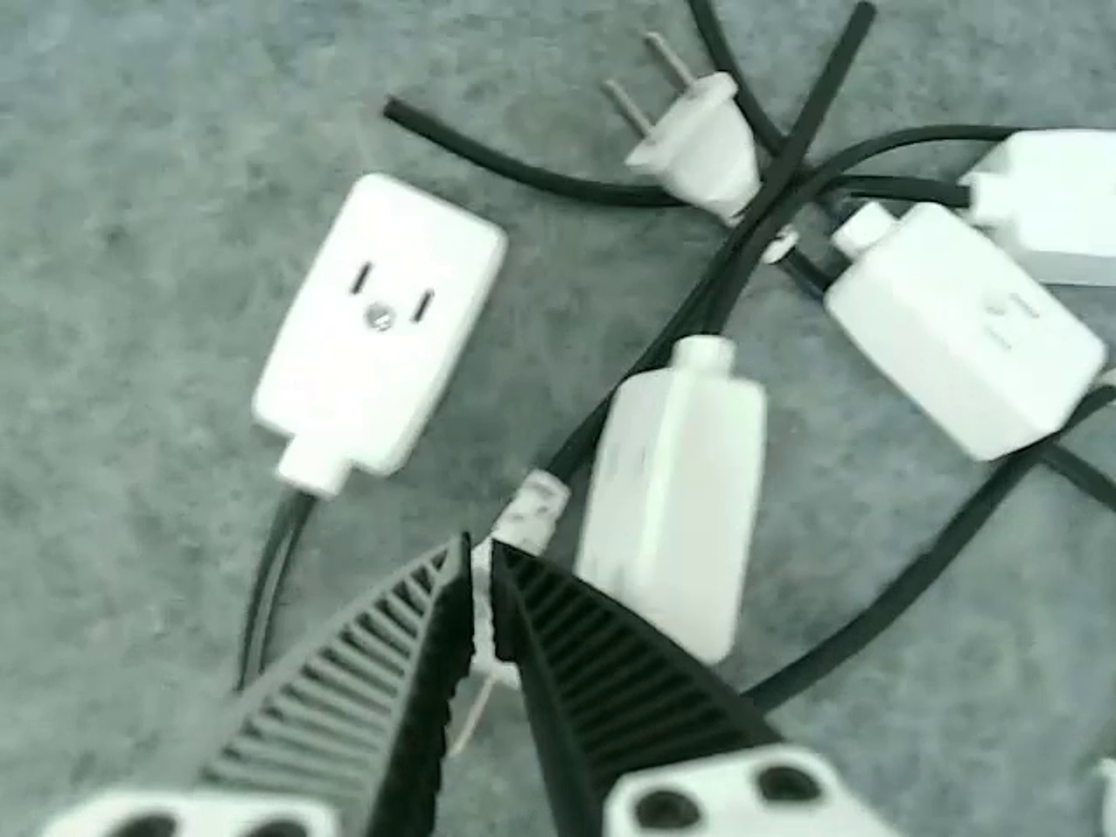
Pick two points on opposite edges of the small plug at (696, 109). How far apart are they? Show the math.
Actual size ≈ 2.4 cm
Edges: (655, 177), (719, 73)
Apparent size = √((719 - 655)² + (177 - 73)²) = 122 px
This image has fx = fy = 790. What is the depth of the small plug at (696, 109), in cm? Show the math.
Distance from the camera = focal length × actual size / apparent size = 790 × 2.4 / 122 = 15.5 cm
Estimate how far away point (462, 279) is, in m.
0.144
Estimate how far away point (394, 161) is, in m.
0.166
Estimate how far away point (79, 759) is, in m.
0.140
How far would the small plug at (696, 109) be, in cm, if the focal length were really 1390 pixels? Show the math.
Distance from the camera = focal length × actual size / apparent size = 1390 × 2.4 / 122 = 27.3 cm
